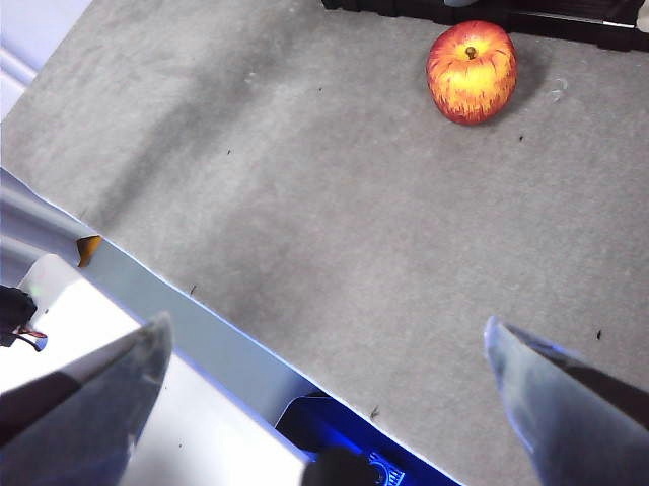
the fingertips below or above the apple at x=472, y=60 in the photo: below
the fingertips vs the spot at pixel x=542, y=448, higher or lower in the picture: higher
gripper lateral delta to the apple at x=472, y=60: 0.105 meters to the right
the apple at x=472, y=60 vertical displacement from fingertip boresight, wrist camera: 0.075 meters up
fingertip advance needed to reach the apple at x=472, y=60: 0.254 meters
